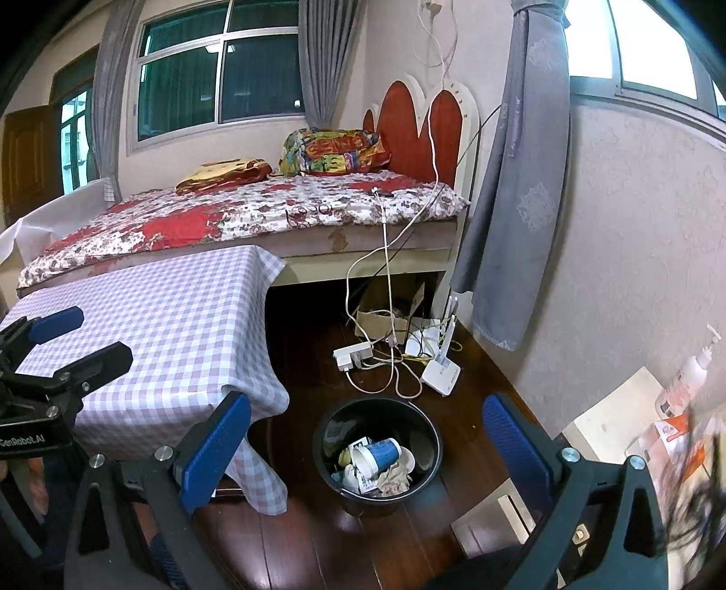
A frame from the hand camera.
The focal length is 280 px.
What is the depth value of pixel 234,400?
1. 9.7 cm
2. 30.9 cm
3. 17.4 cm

1. 9.7 cm

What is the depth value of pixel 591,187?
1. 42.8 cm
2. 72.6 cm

1. 42.8 cm

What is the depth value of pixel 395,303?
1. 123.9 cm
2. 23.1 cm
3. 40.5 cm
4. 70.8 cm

1. 123.9 cm

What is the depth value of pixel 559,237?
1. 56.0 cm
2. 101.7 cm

1. 56.0 cm

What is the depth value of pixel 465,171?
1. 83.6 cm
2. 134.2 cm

1. 83.6 cm

